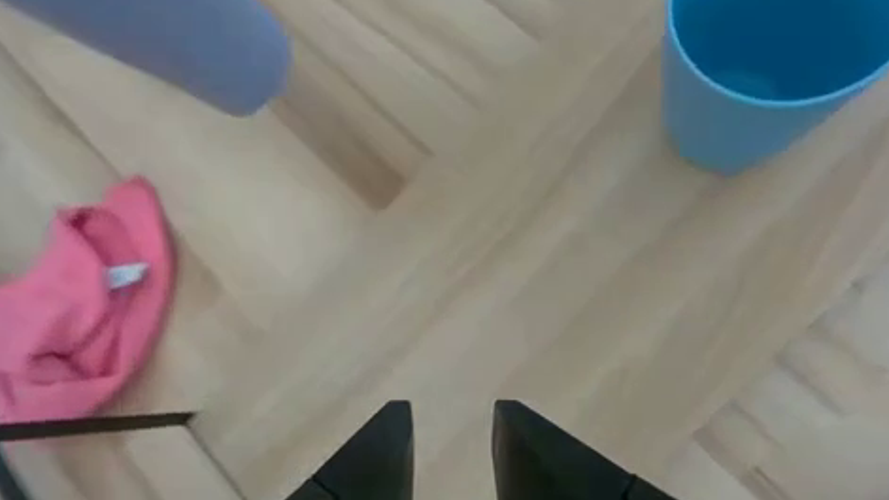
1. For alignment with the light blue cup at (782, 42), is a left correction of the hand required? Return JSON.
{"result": false}
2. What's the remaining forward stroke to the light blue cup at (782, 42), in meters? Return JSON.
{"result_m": 0.199}
